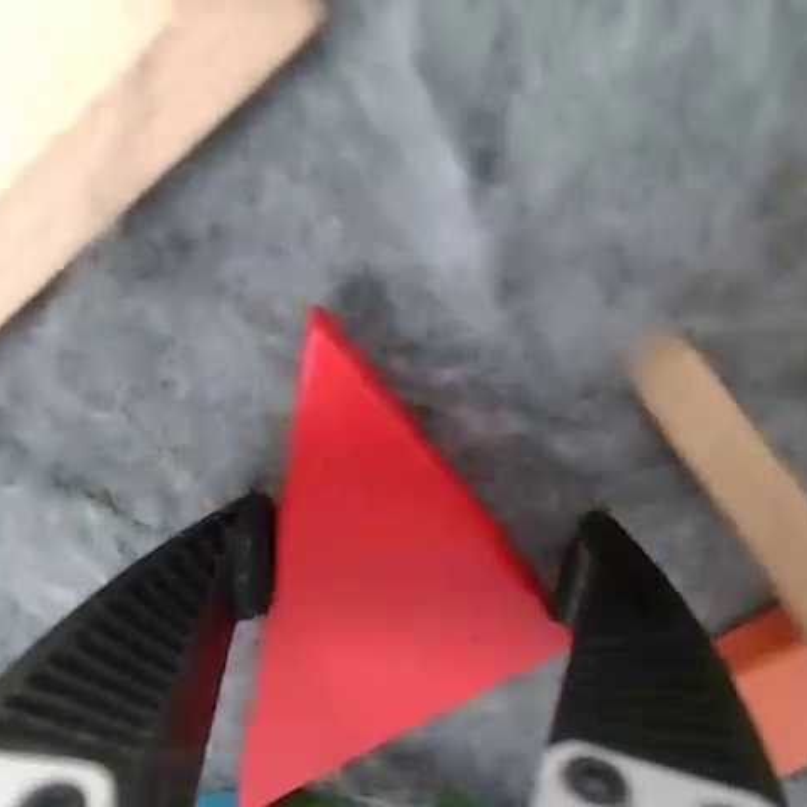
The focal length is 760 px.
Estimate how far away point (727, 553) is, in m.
0.12
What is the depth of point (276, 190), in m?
0.09
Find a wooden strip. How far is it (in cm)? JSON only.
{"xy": [752, 488], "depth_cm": 9.3}
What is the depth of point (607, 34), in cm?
8.2
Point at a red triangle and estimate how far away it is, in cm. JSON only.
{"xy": [409, 609], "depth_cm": 11.7}
